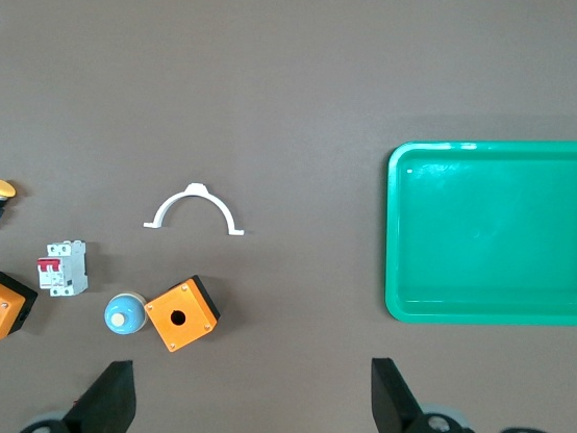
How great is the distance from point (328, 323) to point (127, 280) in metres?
0.32

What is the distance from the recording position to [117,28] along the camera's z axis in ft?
1.98

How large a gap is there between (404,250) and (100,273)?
47.5cm

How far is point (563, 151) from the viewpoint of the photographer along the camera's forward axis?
569mm

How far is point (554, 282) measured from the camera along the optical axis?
60.8 cm

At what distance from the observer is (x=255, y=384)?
632 millimetres

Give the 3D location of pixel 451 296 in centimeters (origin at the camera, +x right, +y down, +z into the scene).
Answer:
(24.7, 12.1, 61.4)

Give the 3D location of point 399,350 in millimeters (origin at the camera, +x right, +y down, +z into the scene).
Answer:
(171, 207, 622)

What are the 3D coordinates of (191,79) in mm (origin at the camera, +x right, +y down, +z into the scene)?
(-147, -207, 606)

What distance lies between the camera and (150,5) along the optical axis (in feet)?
1.97

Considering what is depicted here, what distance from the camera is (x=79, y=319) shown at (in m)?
0.63

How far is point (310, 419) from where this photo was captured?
63.3 cm

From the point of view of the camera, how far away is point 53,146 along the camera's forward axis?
617 mm

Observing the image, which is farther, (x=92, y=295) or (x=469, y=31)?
(x=92, y=295)

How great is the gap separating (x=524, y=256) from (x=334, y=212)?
0.29 metres

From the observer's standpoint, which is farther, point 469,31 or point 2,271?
point 2,271

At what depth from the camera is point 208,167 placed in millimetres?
613

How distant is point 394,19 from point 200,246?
445 millimetres

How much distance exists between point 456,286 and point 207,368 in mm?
407

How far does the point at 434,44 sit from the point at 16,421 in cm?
89.0
